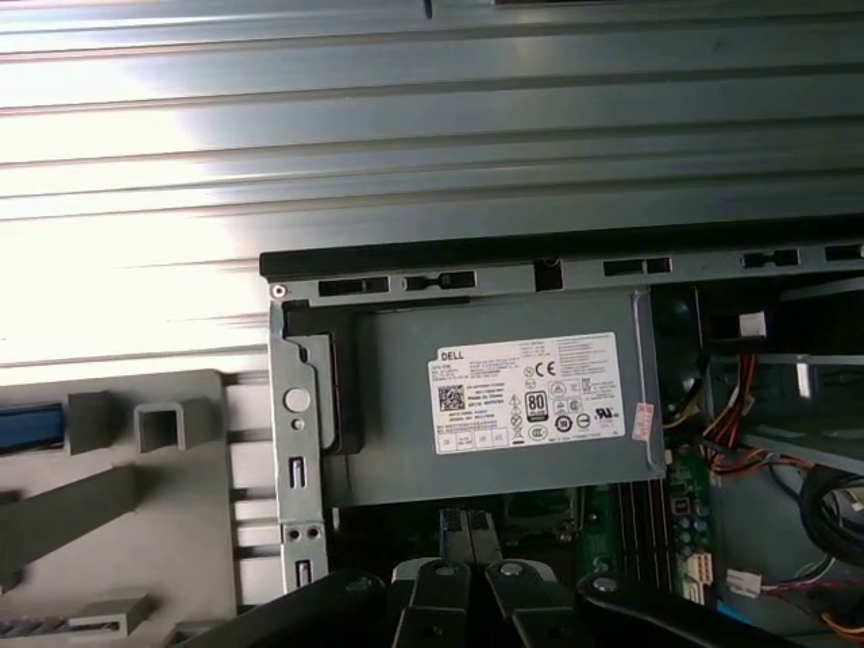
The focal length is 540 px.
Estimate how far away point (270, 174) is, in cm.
37.8
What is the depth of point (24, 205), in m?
0.372
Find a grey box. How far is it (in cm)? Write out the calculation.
Pixel: (397, 466)
Edge pixels: (364, 407), (657, 380)
Size in the image = sqrt((657 - 364)**2 + (407 - 380)**2) = 294 px
True size ~ 12.0 cm
Distance from the camera = focal length * true size / size in the image = 540 * 12.0 / 294 = 22.0 cm
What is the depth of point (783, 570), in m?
0.366
